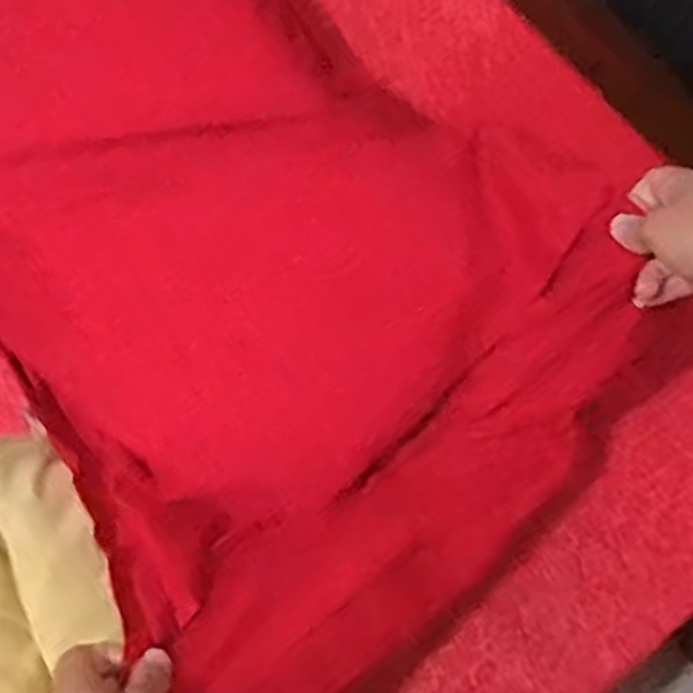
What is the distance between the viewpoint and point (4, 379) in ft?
2.341

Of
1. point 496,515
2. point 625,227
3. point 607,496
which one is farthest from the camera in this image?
point 607,496

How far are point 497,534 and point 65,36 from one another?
0.516 metres

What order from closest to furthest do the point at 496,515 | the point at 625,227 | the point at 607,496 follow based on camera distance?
the point at 625,227 < the point at 496,515 < the point at 607,496

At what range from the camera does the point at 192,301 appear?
2.286 ft

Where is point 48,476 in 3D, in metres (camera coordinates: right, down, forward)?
(-0.226, 0.098, 0.661)

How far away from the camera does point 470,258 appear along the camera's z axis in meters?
0.690

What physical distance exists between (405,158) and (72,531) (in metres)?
0.384

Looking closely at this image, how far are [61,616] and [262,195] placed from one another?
0.354m

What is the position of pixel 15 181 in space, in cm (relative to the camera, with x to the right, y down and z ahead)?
(-27.4, -13.5, 68.9)

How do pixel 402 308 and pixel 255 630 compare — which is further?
pixel 402 308

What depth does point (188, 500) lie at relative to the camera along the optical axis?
2.078 feet

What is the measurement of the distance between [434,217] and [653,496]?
0.282 metres

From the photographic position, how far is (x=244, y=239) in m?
0.706

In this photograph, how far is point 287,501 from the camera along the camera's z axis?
0.655 m

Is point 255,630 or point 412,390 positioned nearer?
point 255,630

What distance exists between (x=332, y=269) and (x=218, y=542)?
22.6 cm

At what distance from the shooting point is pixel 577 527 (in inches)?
29.37

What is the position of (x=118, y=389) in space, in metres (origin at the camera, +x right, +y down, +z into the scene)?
(-0.177, 0.032, 0.673)

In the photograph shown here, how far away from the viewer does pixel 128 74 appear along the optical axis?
696mm

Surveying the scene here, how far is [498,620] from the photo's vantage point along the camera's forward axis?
730 millimetres

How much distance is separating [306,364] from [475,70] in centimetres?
31.2
